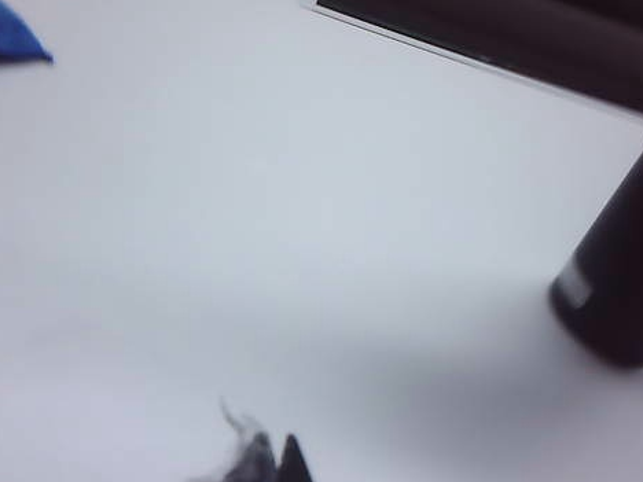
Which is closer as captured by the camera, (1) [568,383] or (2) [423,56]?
(1) [568,383]

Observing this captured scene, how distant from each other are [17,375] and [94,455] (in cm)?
4.3

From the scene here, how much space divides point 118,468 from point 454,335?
16.1cm

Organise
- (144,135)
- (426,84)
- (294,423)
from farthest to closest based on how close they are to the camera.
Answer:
(426,84) → (144,135) → (294,423)

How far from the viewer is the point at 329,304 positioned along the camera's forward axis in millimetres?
297

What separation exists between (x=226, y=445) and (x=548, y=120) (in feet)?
1.389

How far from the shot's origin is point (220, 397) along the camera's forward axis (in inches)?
9.63

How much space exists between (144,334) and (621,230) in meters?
0.221

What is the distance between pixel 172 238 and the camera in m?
0.302

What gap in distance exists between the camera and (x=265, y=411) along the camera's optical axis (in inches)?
9.65

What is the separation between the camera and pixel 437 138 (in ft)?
1.495

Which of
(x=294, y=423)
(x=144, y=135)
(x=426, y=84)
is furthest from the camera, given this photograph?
(x=426, y=84)

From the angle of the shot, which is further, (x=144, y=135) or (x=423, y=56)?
(x=423, y=56)

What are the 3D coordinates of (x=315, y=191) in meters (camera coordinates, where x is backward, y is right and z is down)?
(-0.362, -0.004, -0.029)

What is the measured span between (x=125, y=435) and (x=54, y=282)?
0.079 meters

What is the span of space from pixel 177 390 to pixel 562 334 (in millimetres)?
198

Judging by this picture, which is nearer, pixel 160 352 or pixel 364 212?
pixel 160 352

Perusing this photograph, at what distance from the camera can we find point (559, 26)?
648 millimetres

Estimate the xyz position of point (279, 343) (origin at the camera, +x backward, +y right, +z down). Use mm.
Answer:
(-271, -18, 44)

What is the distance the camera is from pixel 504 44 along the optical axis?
0.651 m

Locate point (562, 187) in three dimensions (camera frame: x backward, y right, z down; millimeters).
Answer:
(-449, 175, -39)

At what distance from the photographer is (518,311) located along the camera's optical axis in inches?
13.01

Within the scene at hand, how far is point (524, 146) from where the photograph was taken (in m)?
0.482
